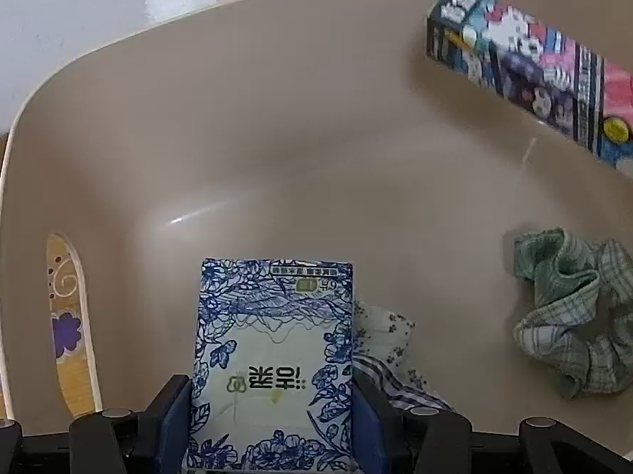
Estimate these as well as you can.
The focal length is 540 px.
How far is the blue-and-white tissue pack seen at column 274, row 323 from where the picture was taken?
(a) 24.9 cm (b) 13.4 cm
b

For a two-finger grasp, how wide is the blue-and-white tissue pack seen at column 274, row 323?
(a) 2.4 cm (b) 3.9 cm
b

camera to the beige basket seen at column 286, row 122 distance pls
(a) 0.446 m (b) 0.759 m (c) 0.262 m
c

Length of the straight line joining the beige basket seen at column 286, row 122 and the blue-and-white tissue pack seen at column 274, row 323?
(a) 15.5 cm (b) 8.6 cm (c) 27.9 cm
a

